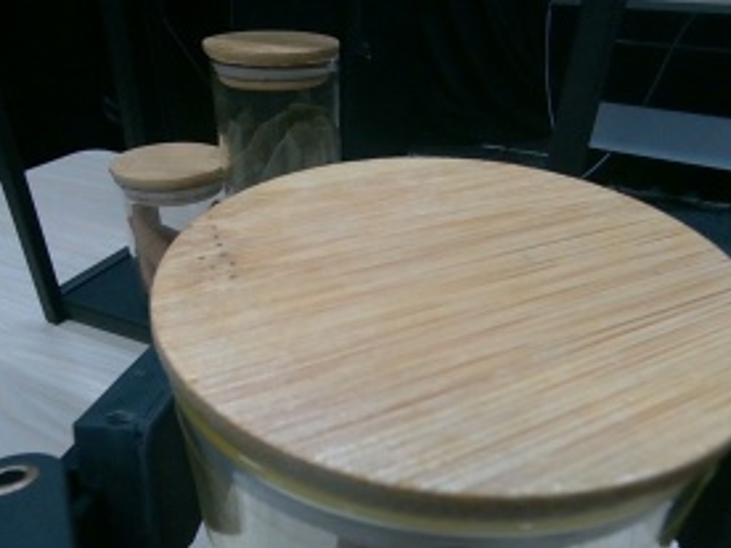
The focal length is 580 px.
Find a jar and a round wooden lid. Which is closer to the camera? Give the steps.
Jar: pixel (276, 99), depth ≈ 27.2 cm
Round wooden lid: pixel (464, 345), depth ≈ 6.0 cm
Comparison: 6.0 < 27.2
Closer: round wooden lid
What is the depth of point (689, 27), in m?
1.666
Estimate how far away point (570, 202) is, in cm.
8.7
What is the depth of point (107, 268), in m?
0.399
